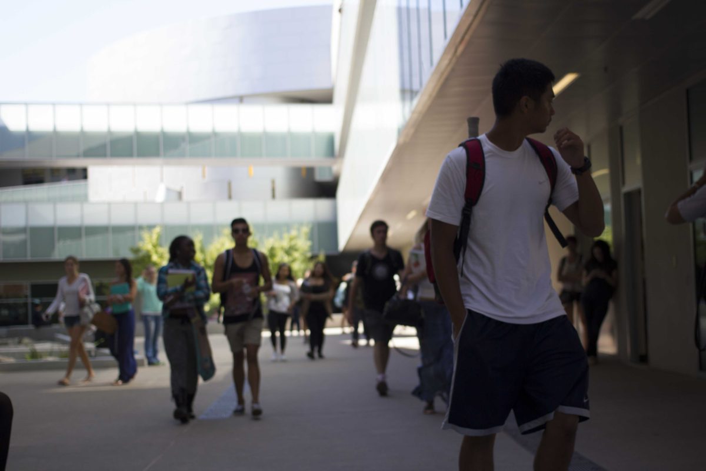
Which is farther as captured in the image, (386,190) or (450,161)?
(386,190)

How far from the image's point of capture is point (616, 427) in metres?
7.25

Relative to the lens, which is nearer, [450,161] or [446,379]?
[450,161]

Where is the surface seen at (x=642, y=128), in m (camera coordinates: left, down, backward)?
(-3.85, -1.42, -12.05)

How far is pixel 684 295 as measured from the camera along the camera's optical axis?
1088 cm

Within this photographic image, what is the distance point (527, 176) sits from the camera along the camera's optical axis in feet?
11.7

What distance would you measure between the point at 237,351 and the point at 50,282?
4252 cm

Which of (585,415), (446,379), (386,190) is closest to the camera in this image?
(585,415)

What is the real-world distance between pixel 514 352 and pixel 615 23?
5829mm

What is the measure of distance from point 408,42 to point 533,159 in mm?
11266

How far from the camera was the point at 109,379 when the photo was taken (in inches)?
535

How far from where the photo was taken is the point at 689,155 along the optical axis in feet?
34.9

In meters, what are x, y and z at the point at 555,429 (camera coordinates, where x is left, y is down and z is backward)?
(-0.74, 0.71, -3.33)

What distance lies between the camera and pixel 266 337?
2681 cm

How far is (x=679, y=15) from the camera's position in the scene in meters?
7.99

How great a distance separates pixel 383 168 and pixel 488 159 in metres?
15.4

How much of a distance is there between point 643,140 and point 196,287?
6443 mm

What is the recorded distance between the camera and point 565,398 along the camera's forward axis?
10.9 feet

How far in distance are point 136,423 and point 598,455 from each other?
4.46 meters

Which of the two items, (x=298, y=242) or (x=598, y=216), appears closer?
(x=598, y=216)

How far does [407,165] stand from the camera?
17812 mm

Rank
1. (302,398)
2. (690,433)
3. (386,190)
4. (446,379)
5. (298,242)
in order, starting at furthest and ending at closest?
(298,242)
(386,190)
(302,398)
(446,379)
(690,433)

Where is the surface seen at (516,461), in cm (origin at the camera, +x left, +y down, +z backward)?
(-108, 149, -599)
